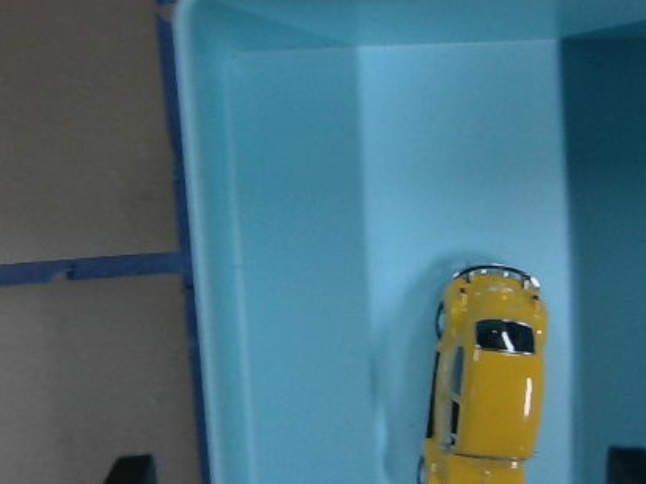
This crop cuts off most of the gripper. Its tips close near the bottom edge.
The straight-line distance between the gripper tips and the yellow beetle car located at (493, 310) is 178 mm.
